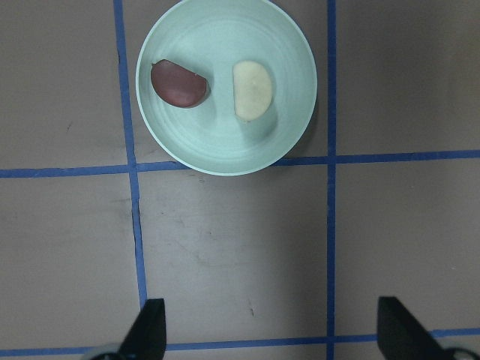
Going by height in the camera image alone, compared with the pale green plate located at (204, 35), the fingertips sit lower.
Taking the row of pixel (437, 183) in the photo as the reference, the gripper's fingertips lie below it.
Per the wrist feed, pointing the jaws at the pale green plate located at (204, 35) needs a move up.
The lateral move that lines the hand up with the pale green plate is 57 mm to the left.
